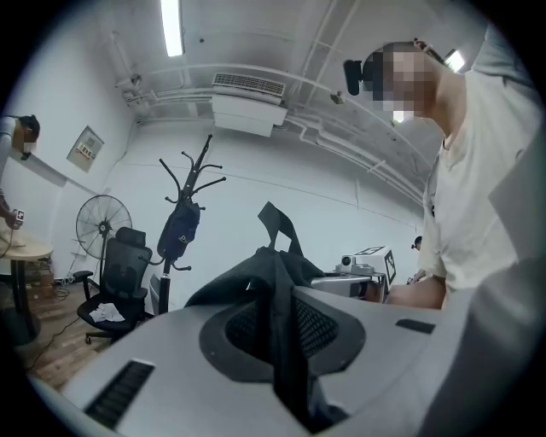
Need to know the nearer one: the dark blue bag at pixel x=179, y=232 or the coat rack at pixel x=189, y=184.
The dark blue bag.
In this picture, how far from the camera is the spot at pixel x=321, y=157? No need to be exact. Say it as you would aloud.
Two hundred six centimetres.
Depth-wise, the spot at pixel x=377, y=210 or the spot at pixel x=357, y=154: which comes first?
The spot at pixel x=357, y=154.
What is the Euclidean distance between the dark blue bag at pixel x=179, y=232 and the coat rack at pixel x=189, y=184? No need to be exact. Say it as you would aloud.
Twenty-five centimetres.
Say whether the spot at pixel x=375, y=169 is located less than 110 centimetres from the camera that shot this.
Nope.
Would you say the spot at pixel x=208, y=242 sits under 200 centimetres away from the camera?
Yep.
